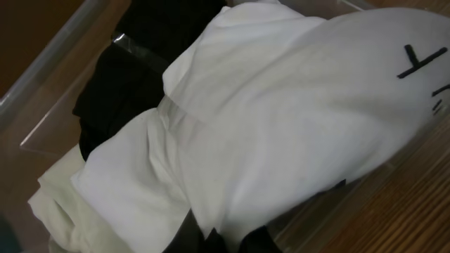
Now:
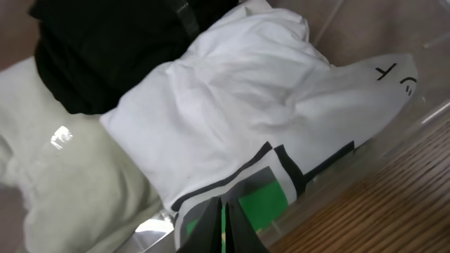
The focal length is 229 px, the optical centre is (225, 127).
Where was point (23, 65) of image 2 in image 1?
[73, 150]
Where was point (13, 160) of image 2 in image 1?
[74, 230]
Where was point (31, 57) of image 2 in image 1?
[77, 144]
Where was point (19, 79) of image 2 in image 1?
[71, 162]
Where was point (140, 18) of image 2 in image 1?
[148, 98]
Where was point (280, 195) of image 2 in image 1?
moved
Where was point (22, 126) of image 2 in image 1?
[78, 201]
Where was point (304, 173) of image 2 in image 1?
moved
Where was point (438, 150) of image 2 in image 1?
out of view
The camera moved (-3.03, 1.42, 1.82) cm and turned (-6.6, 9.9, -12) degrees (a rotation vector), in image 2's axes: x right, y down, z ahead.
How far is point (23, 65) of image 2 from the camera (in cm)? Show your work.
Match in image 1: (73, 150)
Lens distortion: small
With the camera's turn undone = (73, 150) rotated by (6.6, -9.9, 12) degrees = (9, 84)
Shift in y = 84 - 65 = 19 px
Pixels from centre = 84 - 127 = -43 px
Depth = (focal length * move down - pixels from centre * move ahead) / shift = (229 * 1.42 - (-43) * 1.82) / 19 = (325.18 - (-78.26)) / 19 = 403.44 / 19 = 21.2 cm
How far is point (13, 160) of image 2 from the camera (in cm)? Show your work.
Match in image 1: (74, 230)
Lens distortion: small
With the camera's turn undone = (74, 230) rotated by (6.6, -9.9, 12) degrees = (-1, 172)
Shift in x = -1 - 13 = -14 px
Pixels from centre = -1 - 225 = -226 px
Depth = (focal length * move right - pixels from centre * move ahead) / shift = (229 * (-3.03) - (-226) * 1.82) / (-14) = (-693.87 - (-411.32)) / (-14) = -282.55 / (-14) = 20.2 cm
